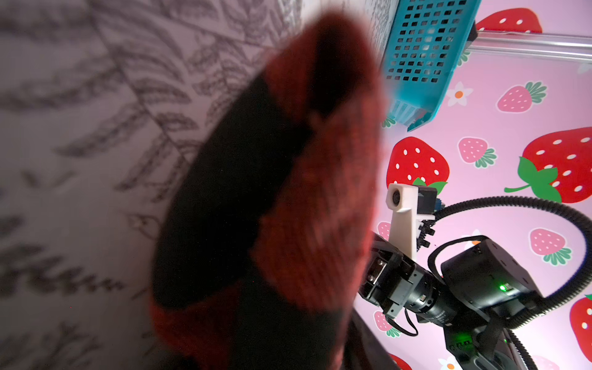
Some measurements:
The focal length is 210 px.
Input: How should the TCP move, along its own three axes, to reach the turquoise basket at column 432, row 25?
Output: right by 0.220 m, up by 0.158 m and forward by 0.317 m
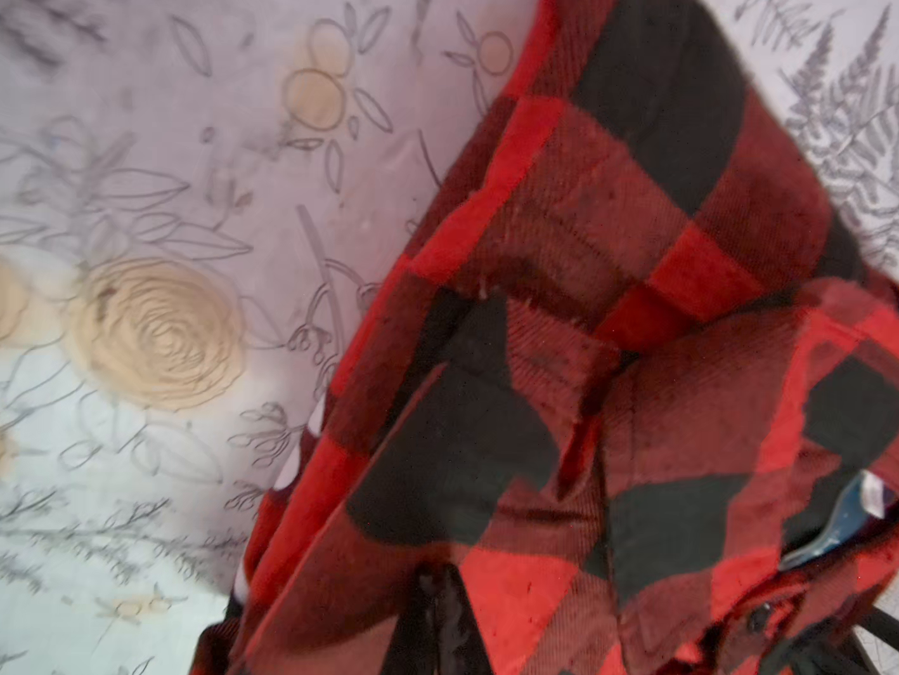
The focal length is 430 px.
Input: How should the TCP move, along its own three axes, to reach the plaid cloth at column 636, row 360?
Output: right by 0.047 m, up by 0.039 m and forward by 0.025 m
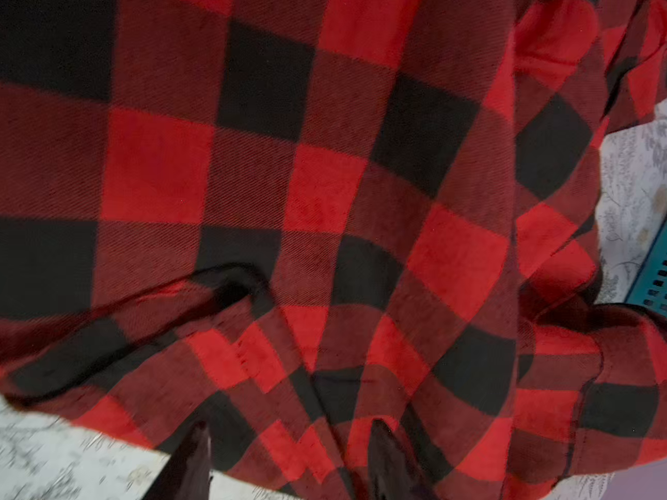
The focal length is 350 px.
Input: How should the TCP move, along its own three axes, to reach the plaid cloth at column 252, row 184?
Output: left by 0.017 m, up by 0.037 m and forward by 0.092 m
